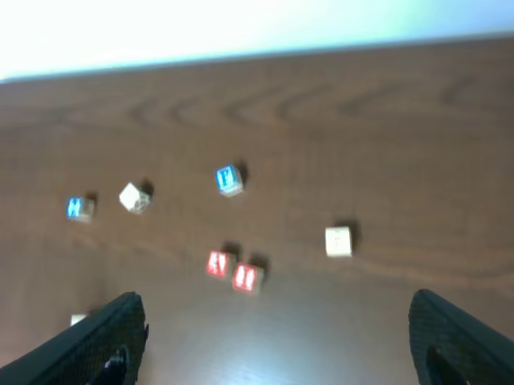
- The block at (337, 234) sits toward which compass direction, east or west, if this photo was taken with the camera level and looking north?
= east
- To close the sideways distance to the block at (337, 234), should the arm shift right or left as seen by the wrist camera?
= right
